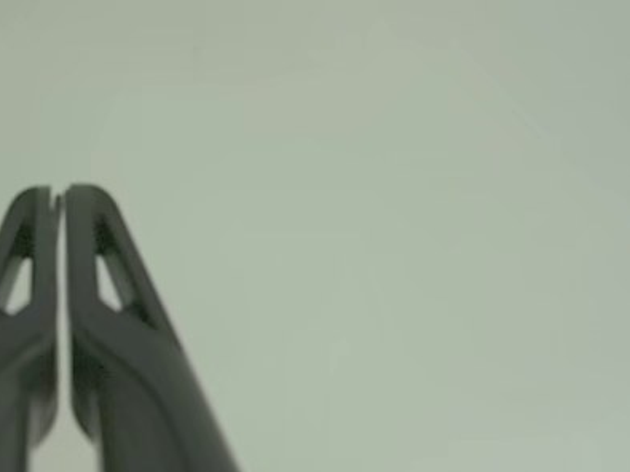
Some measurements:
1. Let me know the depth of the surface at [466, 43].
682 millimetres
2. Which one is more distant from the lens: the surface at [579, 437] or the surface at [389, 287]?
The surface at [579, 437]
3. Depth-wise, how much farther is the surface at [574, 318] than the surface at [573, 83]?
152 millimetres
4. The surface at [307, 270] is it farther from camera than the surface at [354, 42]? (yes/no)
Yes
